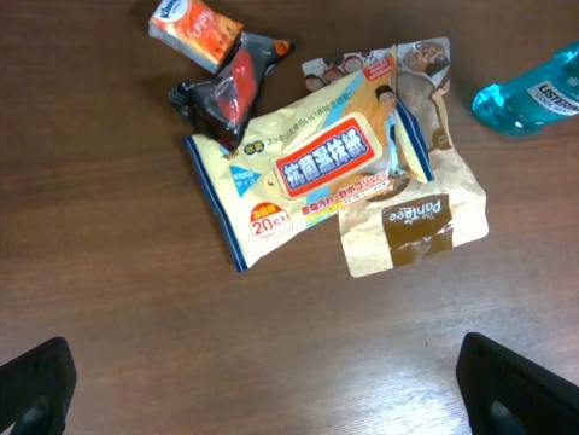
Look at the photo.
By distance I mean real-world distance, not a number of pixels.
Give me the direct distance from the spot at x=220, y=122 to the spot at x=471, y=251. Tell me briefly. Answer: Somewhere around 30.9 cm.
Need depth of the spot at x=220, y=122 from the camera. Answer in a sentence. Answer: I'd say 36.2 cm.
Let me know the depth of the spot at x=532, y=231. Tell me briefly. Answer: Looks like 47.3 cm.
